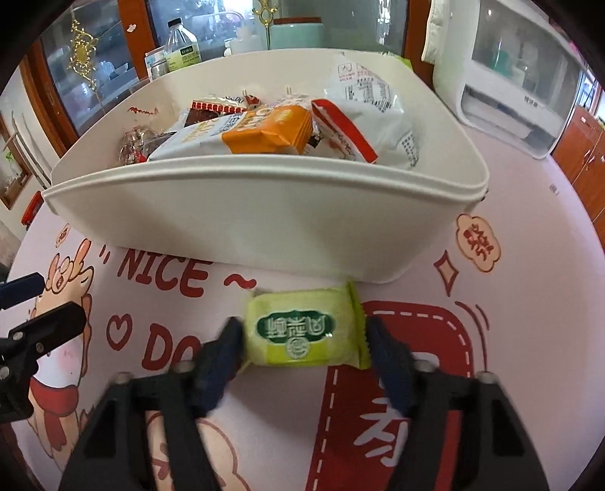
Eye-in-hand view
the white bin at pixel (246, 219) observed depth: 9.1cm
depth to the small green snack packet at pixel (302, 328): 10.7cm
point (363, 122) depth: 10.3cm
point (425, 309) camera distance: 12.6cm
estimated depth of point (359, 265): 11.2cm
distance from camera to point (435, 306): 12.6cm
